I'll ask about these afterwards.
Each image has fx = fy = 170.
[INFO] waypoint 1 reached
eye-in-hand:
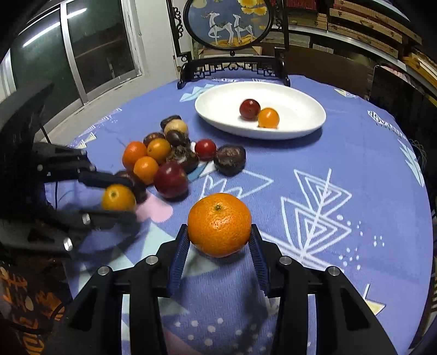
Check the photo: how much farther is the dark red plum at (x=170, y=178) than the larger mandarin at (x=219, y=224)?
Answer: Roughly 7.2 centimetres farther from the camera.
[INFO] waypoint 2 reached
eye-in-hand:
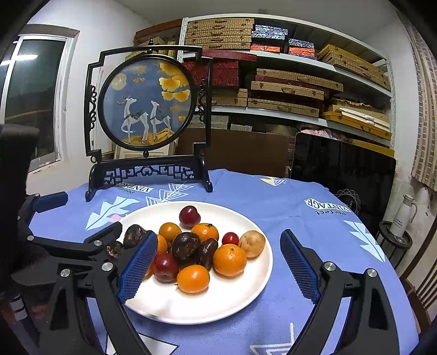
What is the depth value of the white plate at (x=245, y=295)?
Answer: About 16.3 centimetres.
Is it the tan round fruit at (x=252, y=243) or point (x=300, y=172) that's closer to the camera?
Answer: Should be the tan round fruit at (x=252, y=243).
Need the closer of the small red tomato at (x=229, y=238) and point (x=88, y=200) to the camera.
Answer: The small red tomato at (x=229, y=238), it seems.
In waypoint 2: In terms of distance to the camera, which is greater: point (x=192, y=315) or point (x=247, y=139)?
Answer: Point (x=247, y=139) sits farther back.
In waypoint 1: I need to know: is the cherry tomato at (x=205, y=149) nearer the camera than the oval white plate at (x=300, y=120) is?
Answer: Yes.
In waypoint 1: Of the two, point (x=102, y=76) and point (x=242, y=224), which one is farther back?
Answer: Point (x=102, y=76) is more distant.
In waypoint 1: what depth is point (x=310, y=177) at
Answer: Roughly 19.3 centimetres.
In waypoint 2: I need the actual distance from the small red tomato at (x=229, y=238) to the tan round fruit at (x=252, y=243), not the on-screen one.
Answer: Roughly 3.8 centimetres in a straight line.
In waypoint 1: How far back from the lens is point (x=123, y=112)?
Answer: Roughly 42.3 centimetres.
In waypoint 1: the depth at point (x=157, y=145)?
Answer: 21.6 centimetres.
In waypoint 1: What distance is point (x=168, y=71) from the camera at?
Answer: Close to 123.2 centimetres.
